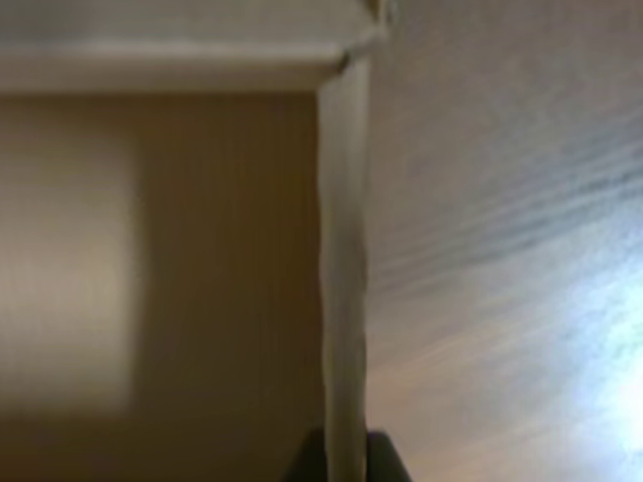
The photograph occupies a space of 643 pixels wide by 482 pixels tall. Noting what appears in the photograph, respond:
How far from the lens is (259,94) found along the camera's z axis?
5.80 inches

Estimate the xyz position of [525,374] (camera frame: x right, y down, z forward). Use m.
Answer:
(0.084, 0.054, 0.212)

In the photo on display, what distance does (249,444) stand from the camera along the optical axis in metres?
0.175

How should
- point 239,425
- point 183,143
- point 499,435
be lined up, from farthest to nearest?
point 499,435
point 239,425
point 183,143

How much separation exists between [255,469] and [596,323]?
0.139 metres

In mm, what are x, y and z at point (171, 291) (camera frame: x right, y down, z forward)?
(-45, 16, 164)

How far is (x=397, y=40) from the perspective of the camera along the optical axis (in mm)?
181

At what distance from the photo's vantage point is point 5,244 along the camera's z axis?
164mm

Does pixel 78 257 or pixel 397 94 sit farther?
pixel 397 94

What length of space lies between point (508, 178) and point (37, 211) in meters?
0.154

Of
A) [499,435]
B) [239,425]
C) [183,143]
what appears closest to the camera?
[183,143]

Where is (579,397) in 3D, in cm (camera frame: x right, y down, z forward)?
(10.7, 6.4, 21.2)

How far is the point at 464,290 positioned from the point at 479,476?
90mm

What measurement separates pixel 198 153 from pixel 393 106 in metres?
0.073

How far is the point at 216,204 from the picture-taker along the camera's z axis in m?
0.157

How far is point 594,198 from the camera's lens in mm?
187

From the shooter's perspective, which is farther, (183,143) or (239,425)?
(239,425)

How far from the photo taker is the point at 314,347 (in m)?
0.166

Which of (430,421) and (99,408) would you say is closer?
(99,408)

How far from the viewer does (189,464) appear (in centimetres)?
17.7

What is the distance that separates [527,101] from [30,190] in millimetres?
160

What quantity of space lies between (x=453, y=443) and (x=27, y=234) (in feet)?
0.595

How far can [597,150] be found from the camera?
183 mm
